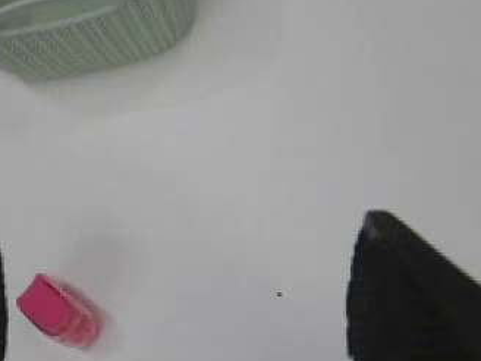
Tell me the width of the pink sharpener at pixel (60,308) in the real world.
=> Roughly 2.5 cm.
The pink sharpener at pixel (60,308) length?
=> About 4.3 cm, I think.
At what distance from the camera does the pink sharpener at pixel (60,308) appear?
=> About 34.0 cm.
